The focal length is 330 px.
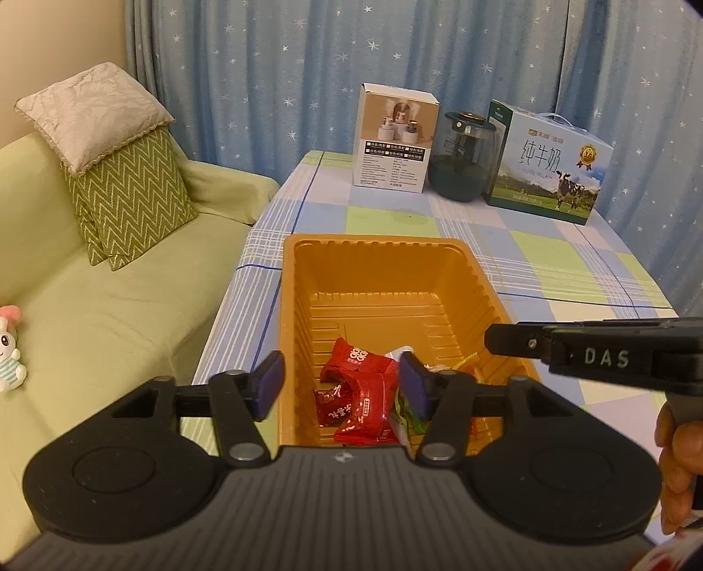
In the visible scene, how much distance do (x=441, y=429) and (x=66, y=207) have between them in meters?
1.146

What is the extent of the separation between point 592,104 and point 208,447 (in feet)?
3.264

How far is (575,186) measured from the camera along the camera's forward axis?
55.2 centimetres

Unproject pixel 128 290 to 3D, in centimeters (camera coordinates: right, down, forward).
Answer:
(-59.9, 3.5, 77.7)

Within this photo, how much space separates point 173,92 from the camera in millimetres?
1001

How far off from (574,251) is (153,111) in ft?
3.961

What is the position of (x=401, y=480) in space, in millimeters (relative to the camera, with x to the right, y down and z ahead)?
(11, 38, 52)

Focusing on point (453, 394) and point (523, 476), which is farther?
point (453, 394)

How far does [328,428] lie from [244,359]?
10.7cm

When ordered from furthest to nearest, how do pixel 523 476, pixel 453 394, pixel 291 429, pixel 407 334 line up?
pixel 407 334
pixel 291 429
pixel 453 394
pixel 523 476

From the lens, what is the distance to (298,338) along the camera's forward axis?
0.261 m

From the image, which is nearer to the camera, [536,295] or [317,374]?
[317,374]

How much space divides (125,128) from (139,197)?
22.6 centimetres

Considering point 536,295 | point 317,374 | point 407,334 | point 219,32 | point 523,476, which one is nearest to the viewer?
point 523,476

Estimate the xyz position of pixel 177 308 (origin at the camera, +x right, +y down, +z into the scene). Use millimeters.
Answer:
(-423, 78, 759)

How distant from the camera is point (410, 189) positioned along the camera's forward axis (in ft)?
1.964

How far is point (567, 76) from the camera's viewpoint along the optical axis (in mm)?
538

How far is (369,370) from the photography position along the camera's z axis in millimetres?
270

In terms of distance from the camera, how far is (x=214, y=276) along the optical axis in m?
0.858

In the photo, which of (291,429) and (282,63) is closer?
(291,429)

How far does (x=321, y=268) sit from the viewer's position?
0.362 meters

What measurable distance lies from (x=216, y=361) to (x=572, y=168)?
0.705m

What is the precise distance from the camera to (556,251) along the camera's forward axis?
19.75 inches
